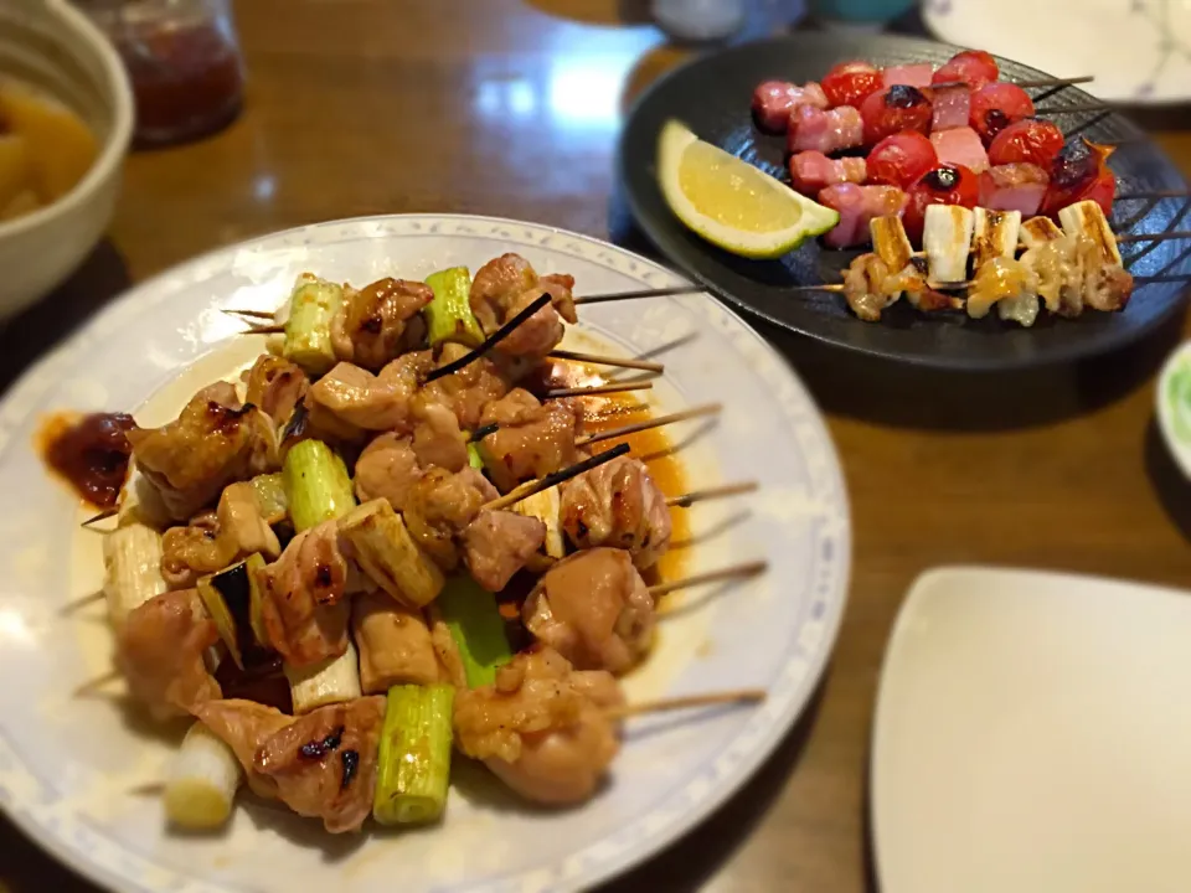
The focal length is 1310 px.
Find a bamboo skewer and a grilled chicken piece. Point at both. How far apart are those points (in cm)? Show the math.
Bamboo skewer: at (687, 702), depth ≈ 33.1 cm
Grilled chicken piece: at (307, 754), depth ≈ 31.4 cm
Gap in the image plane ≈ 9.3 cm
Depth gap = 33.1 − 31.4 = 1.7 cm
Straight-line distance = √(gap in the image plane² + depth gap²) = √(9.3² + 1.7²) = 9.5 cm
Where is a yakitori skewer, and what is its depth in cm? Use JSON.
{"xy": [576, 300], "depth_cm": 40.6}
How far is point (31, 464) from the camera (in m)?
0.369
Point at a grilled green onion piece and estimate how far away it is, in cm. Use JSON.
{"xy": [413, 754], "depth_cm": 31.8}
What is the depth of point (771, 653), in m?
0.330
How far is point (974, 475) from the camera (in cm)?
35.5
